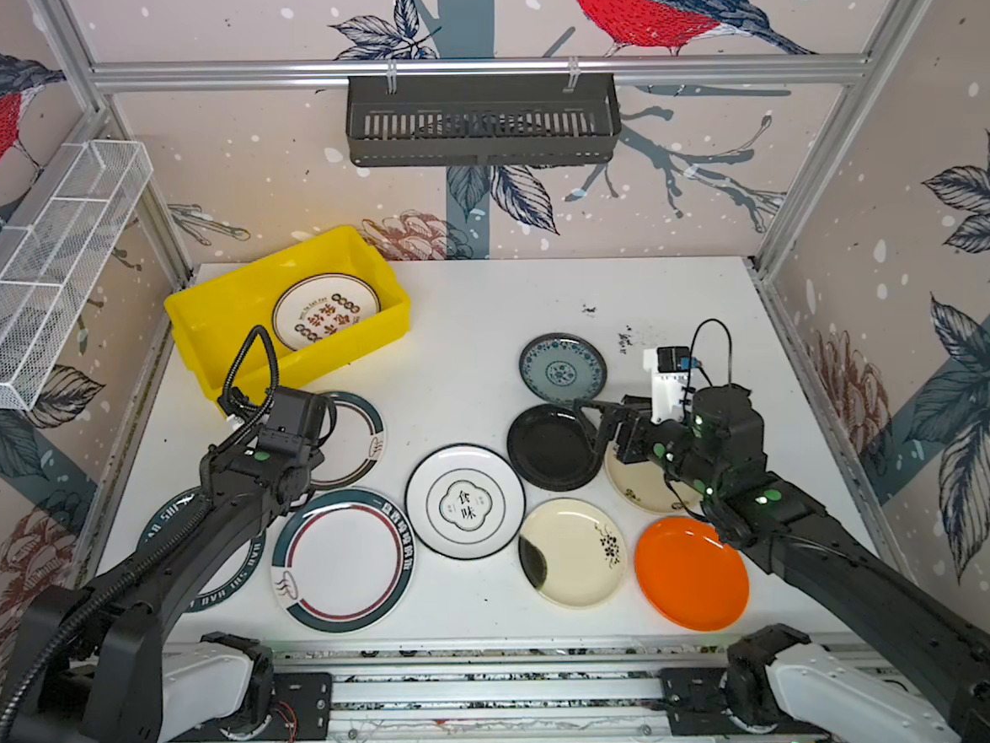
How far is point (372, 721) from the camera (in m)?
0.735
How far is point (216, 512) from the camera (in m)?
0.546
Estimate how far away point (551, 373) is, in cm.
107.5
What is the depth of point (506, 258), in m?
1.282
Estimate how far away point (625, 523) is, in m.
0.894
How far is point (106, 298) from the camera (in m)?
1.043
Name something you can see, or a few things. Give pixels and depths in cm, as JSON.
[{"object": "large green-rimmed striped plate", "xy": [345, 560], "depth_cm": 85.7}, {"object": "white plate red characters", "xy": [310, 310], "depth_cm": 116.2}, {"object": "blue floral green plate", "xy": [558, 368], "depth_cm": 107.8}, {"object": "black hanging basket", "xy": [395, 120], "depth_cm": 97.5}, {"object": "white wire mesh basket", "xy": [2, 359], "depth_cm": 71.1}, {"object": "black glossy plate", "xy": [548, 446], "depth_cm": 96.5}]
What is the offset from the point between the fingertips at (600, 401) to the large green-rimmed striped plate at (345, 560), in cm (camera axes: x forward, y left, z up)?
3.2, 34.9, -22.6
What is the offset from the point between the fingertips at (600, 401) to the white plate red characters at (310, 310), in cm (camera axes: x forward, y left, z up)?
33.7, 46.3, 12.7
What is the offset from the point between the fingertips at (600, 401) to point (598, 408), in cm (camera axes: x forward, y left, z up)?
-8.0, 2.3, 0.3
